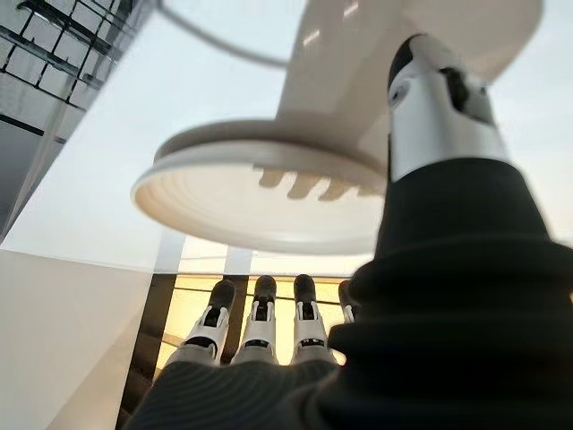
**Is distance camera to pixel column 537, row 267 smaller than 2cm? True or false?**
False

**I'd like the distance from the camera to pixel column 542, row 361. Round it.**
4cm

